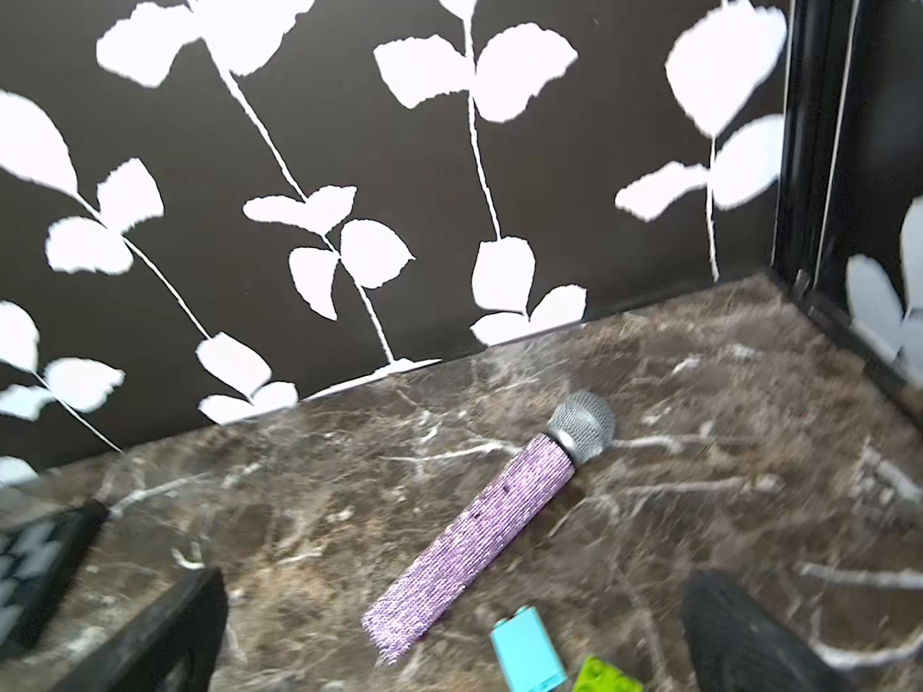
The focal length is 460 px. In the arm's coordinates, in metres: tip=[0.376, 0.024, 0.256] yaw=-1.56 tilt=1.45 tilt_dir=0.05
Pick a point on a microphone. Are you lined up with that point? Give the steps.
Microphone: pixel (476, 536)
Spot straight below the gripper: below the picture
Gap right in the picture ≈ -0.048 m
Gap up in the picture ≈ 0.148 m
Picture right, in the arm's axes = (cos(yaw), sin(yaw)) = (cos(-1.56), sin(-1.56)) = (0.011, -1.000)
Picture up, in the arm's axes = (-sin(yaw), cos(yaw)) = (1.000, 0.011)
Move = gap right × picture right + gap up × picture up = -0.048 × (0.011, -1.000) + 0.148 × (1.000, 0.011) = (0.147, 0.050) m
New position = tip + move = (0.376, 0.024) + (0.147, 0.050) = (0.523, 0.074) m
Length of the move = √(0.147² + 0.050²) = 0.155 m
Lined up (within 0.02 m)? 0.155 ≥ 0.02, so no
